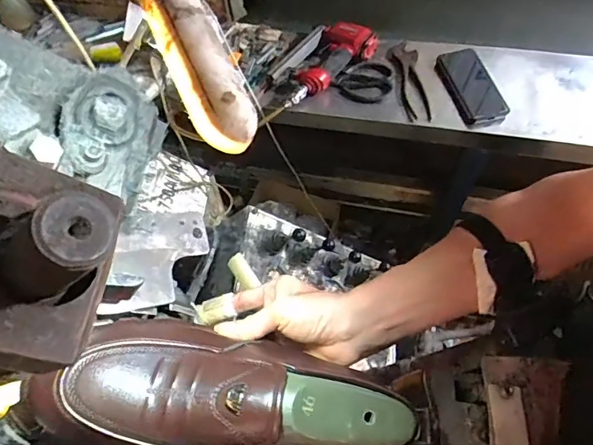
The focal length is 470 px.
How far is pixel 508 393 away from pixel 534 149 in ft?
1.871

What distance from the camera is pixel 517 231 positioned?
446mm

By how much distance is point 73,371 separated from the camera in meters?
0.340

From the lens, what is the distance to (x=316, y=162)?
4.783 ft

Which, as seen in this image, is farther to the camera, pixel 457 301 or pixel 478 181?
pixel 478 181

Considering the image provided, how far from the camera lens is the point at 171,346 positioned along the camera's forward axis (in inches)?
14.69

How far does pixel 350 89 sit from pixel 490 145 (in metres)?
0.289

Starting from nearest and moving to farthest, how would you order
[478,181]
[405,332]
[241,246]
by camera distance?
1. [405,332]
2. [241,246]
3. [478,181]

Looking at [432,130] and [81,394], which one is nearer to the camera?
[81,394]

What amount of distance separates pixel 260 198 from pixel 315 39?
0.580 meters

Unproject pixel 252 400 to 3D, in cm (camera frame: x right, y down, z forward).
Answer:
(-3.2, 12.7, 33.4)

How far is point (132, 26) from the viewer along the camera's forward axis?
3.371ft

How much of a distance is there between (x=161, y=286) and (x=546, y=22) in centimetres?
116.2

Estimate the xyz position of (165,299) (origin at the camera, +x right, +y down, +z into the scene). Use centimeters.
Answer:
(-12.2, 7.2, 43.5)

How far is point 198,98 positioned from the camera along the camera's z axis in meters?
0.177

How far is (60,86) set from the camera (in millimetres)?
379

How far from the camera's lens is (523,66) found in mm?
910

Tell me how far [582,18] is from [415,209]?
674mm

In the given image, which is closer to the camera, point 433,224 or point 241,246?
point 241,246

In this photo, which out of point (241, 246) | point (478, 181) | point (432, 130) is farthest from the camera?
point (478, 181)

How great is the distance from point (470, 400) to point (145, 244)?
0.337 metres

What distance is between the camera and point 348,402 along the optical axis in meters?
0.360

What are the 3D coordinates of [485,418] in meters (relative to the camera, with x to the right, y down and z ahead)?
(0.169, 0.176, 0.420)
